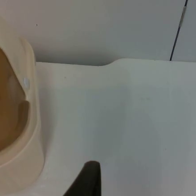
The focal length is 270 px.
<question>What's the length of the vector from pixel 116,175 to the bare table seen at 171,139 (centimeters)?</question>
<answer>12.5cm</answer>
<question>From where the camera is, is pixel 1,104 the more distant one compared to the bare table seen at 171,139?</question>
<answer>No</answer>
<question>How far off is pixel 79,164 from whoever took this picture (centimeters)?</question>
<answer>48.0cm</answer>
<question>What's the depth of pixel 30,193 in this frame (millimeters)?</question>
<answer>453mm</answer>
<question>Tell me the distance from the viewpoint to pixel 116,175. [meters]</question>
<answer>0.464m</answer>
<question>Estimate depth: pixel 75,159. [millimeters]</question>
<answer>485mm</answer>
